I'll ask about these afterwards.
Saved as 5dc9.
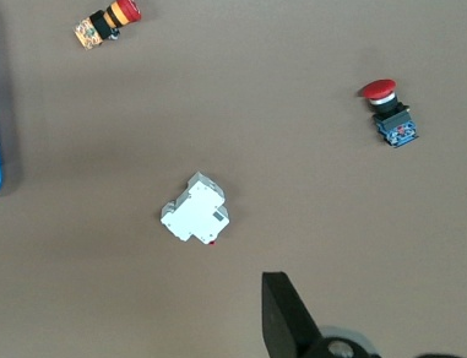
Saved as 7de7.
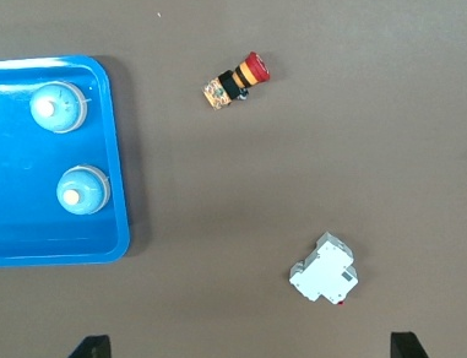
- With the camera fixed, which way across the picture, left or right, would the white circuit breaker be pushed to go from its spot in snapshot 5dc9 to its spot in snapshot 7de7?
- right
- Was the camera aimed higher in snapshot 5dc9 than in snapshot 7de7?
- no
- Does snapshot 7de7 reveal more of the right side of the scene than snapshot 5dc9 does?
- no
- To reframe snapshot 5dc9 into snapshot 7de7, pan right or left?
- left
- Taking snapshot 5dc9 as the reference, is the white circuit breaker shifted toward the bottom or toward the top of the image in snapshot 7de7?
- toward the bottom
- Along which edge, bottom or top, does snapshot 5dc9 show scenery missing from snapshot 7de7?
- bottom
